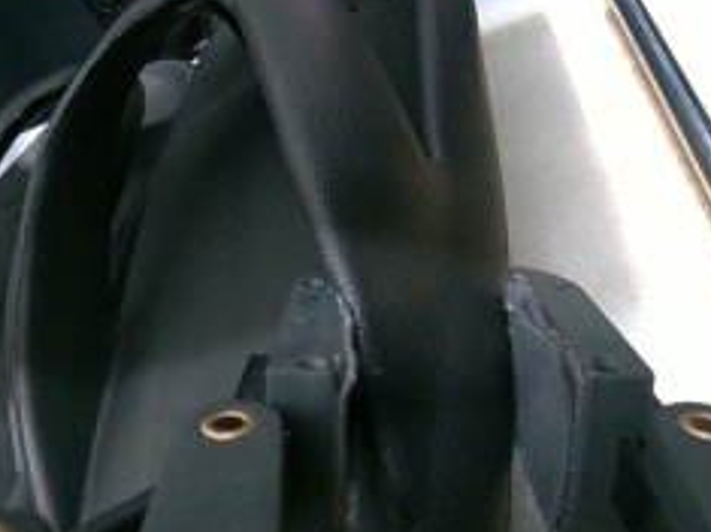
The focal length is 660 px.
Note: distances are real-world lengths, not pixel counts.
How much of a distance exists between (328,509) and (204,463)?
1.8 cm

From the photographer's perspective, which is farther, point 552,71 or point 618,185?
point 552,71

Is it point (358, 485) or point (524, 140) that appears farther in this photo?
point (524, 140)

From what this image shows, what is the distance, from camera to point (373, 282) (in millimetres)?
88

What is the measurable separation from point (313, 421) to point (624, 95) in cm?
17.4

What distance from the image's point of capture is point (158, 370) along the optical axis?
0.165 m

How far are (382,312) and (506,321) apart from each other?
0.021m

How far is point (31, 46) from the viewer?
1.539 metres

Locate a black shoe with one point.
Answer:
[400,188]

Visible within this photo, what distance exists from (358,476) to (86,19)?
70.85 inches

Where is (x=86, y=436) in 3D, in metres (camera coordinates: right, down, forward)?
(-0.066, 0.042, 0.161)

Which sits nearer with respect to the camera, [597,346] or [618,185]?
[597,346]

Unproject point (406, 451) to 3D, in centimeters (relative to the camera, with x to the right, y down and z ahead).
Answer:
(0.7, 2.3, 8.2)

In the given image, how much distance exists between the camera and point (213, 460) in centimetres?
6.4

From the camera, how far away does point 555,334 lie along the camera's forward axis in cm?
8.2

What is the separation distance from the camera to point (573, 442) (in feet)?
0.239

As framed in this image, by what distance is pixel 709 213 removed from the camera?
0.166 metres

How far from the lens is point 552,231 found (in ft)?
0.588
